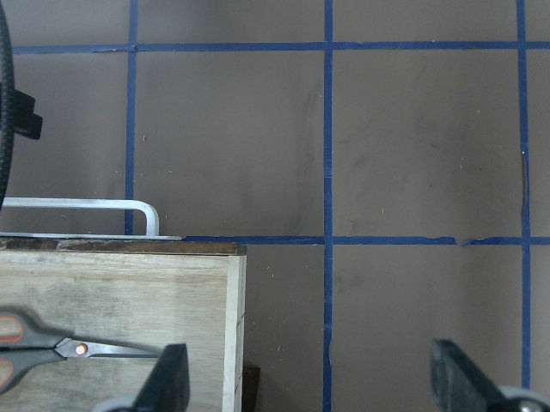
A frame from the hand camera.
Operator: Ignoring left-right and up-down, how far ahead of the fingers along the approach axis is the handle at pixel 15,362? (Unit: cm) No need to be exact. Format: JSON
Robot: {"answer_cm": 18}
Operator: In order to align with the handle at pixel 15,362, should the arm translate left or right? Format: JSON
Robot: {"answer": "left"}
